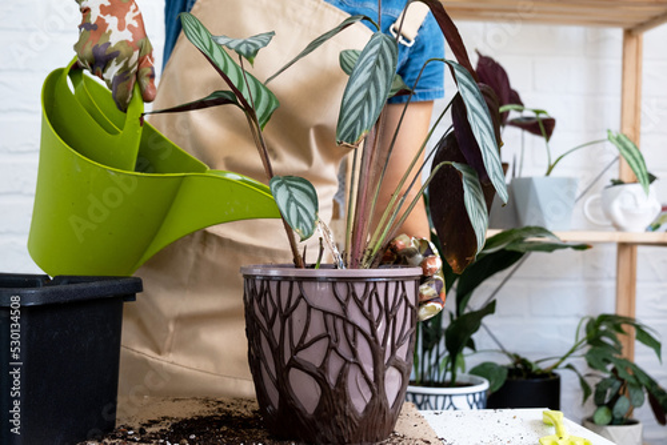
the wooden shelf post camera distance - 2.14 m
the wooden shelf post aperture needed - 0.03 m
the plant stem at column 268, row 168 tip-to-tip length - 0.24 m
the black plastic pot at column 527, row 393 measured length - 0.13 m
